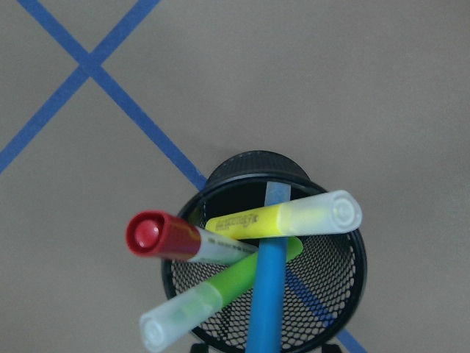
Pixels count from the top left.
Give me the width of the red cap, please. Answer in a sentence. A grasp on the red cap requires a jaw opening of about 0.015 meters.
